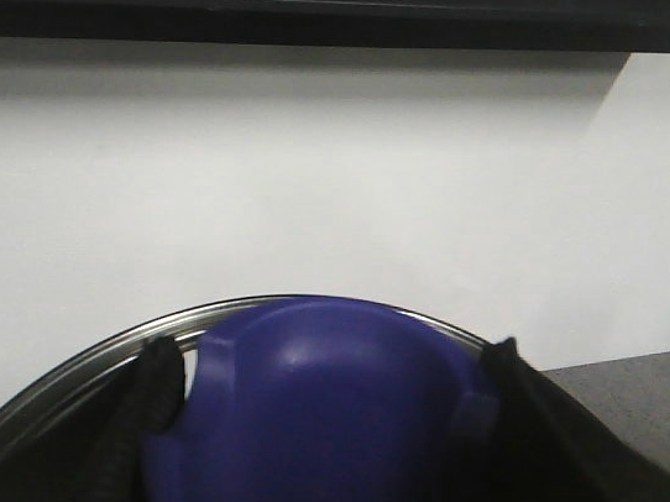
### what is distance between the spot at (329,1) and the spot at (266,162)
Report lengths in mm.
125

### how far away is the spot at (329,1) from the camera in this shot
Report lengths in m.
0.297

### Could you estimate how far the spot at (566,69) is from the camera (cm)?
43.0

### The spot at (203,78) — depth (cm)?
35.7

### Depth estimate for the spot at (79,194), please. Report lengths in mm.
367

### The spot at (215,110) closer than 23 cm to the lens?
No

